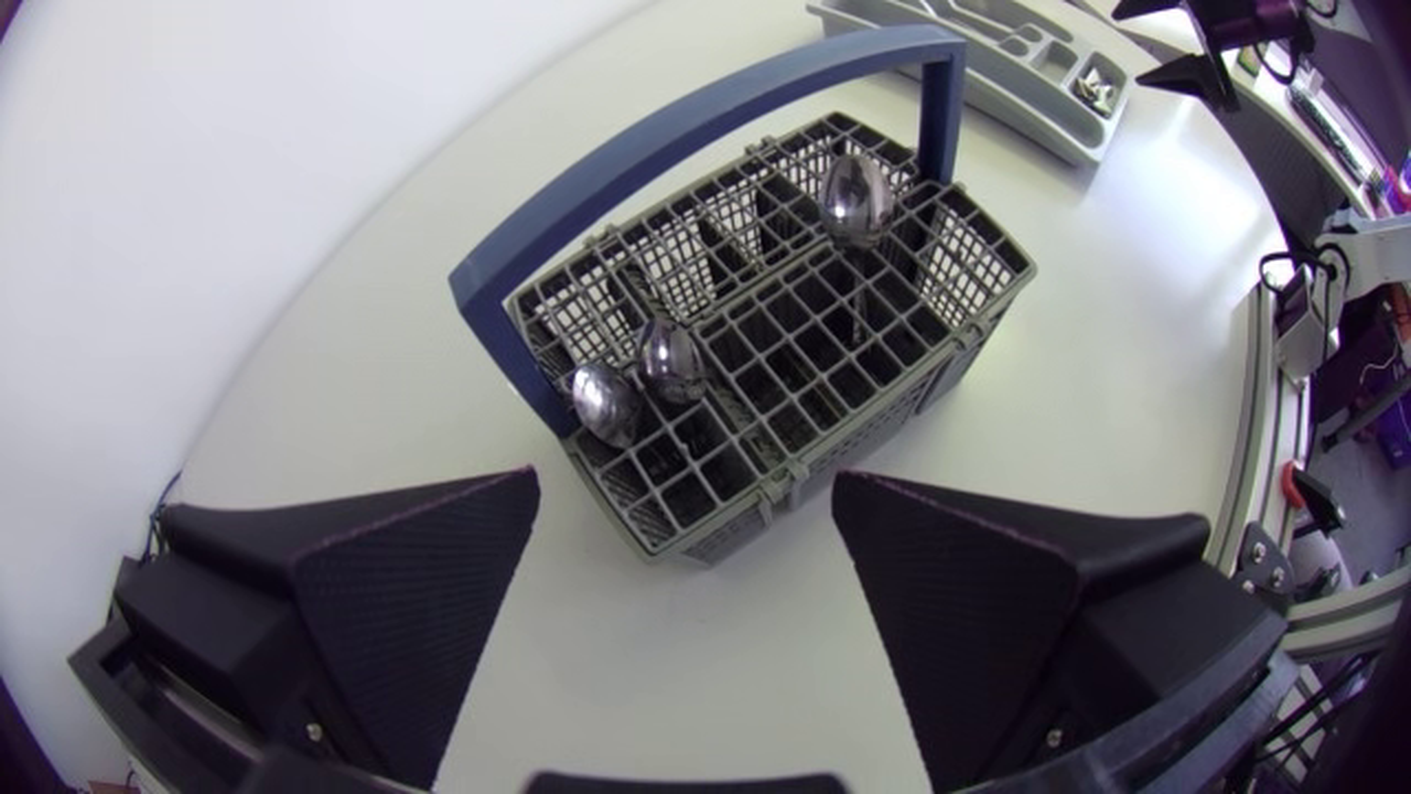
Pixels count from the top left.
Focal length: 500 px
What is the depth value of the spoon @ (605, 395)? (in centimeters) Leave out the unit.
18.1
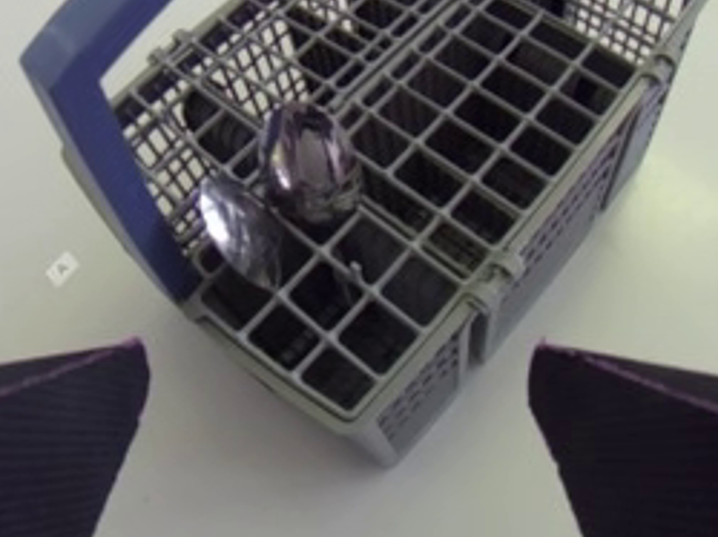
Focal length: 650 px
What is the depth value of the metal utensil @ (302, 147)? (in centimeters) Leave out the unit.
18.4
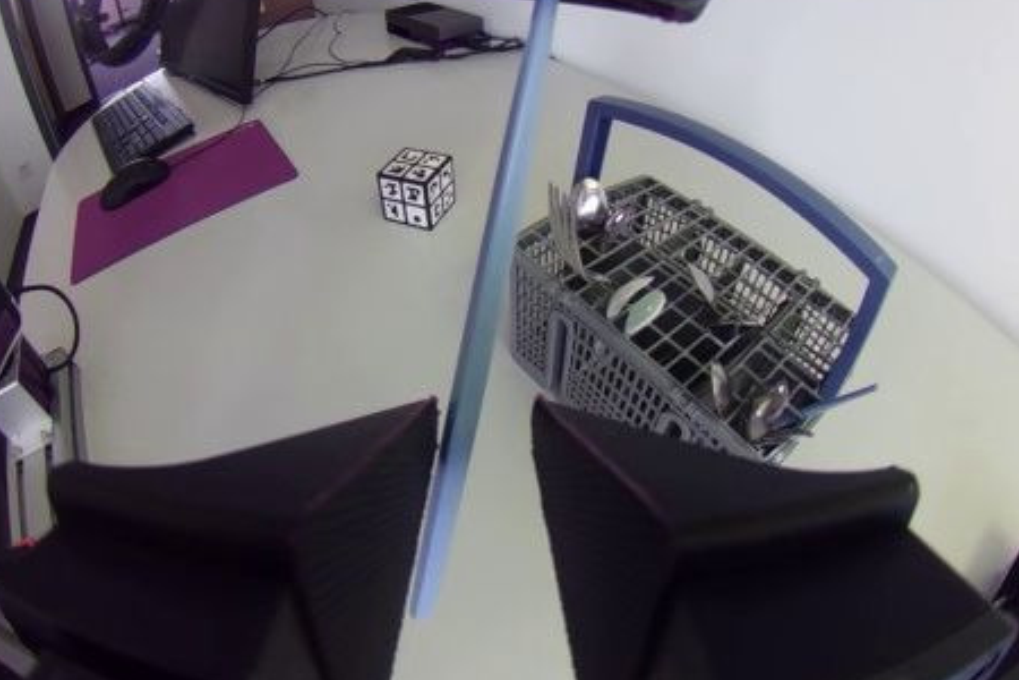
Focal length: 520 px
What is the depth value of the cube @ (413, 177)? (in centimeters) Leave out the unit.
51.5
